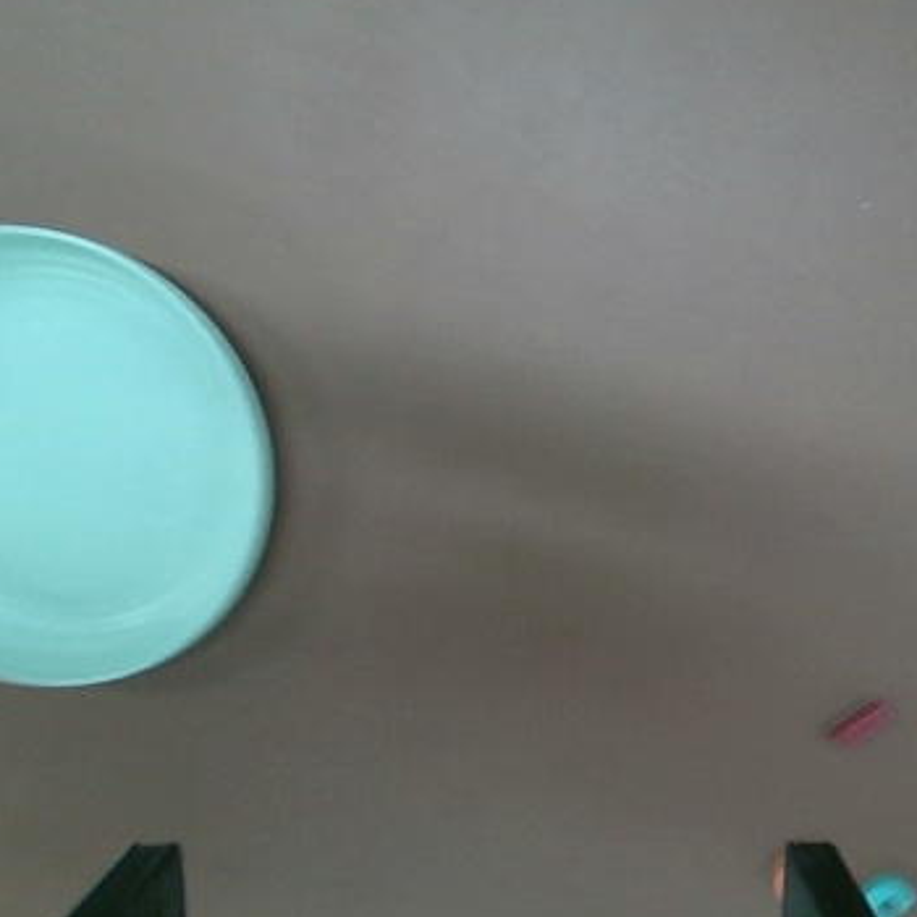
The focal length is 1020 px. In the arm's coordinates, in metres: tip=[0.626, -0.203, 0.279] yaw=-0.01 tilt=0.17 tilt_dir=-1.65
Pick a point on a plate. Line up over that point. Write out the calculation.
Plate: at (32, 467)
Where the gripper would land: (534, 453)
Error right in the picture: about -0.220 m
Error up in the picture: about -0.002 m
Picture right, in the arm's axes = (cos(yaw), sin(yaw)) = (cos(-0.01), sin(-0.01)) = (1.000, -0.010)
Picture up, in the arm's axes = (-sin(yaw), cos(yaw)) = (0.010, 1.000)
Move = error right * picture right + error up * picture up = -0.220 * (1.000, -0.010) + (-0.002) * (0.010, 1.000) = (-0.220, 0.000) m
Goal = tip + move = (0.626, -0.203) + (-0.220, 0.000) = (0.406, -0.203) m
Distance to move = sqrt((-0.220)^2 + 0.000^2) = 0.220 m
Lined up before the move (within 0.02 m)? 0.220 >= 0.02, so no
